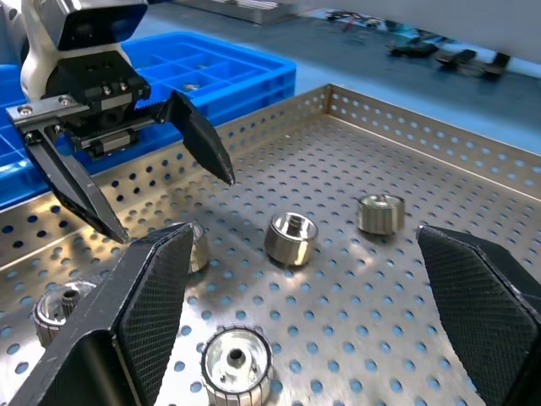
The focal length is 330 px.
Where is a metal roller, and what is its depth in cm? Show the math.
Pixel: (292, 233)
Endpoints: (283, 263), (297, 213)
Apparent size = √((297 - 283)² + (263 - 213)²) = 52 px
Physical size ≈ 3.6 cm
Depth = focal length × physical size / apparent size = 330 × 3.6 / 52 = 22.8 cm
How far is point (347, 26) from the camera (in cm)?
87.4
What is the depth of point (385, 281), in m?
0.23
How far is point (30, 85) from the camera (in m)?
0.20
